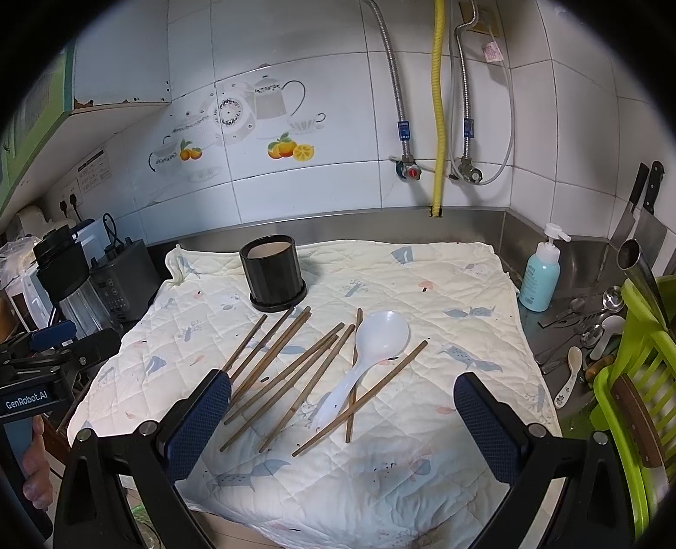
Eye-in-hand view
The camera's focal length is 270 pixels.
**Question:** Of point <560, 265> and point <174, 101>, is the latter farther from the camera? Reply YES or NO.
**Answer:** YES

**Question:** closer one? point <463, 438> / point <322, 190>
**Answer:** point <463, 438>

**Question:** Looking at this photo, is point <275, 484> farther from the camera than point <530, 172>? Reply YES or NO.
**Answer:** NO

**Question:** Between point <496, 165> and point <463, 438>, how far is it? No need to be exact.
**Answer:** 55 cm

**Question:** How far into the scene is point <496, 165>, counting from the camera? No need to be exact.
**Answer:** 49 cm

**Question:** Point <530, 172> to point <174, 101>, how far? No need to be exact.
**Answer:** 81 cm

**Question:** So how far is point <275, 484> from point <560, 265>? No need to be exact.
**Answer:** 57 cm

